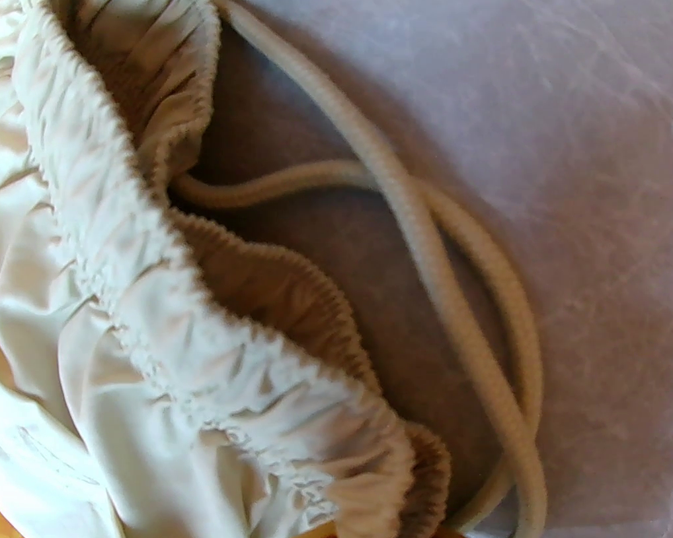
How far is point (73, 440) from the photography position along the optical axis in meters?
0.115

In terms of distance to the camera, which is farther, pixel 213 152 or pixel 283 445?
pixel 213 152

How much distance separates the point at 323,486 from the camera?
0.078 m

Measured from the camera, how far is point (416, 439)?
76mm

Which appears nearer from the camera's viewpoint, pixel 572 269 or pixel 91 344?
pixel 572 269

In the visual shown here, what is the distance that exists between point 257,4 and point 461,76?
5.0 centimetres

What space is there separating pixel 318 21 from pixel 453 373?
7.3 cm

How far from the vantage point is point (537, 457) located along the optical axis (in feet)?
0.226

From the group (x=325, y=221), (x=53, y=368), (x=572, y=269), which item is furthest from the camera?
(x=53, y=368)

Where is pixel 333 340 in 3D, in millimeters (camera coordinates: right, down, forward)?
(-1, 14, 83)

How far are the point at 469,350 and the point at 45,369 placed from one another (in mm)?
125

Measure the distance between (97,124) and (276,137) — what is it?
40 millimetres

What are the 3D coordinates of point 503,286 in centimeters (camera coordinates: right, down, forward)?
(2.7, 0.3, 6.9)

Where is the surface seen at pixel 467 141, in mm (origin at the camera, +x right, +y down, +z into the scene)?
(21, -21, 69)

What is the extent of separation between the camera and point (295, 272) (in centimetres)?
8.5

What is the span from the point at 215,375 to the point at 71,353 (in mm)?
57

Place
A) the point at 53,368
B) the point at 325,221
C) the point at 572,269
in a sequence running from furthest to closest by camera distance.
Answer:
the point at 53,368 → the point at 325,221 → the point at 572,269

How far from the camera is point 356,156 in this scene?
0.080 meters

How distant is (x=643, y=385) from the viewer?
6.0cm

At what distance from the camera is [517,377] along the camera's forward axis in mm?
70

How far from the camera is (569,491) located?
70 millimetres

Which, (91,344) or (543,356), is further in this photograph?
(91,344)
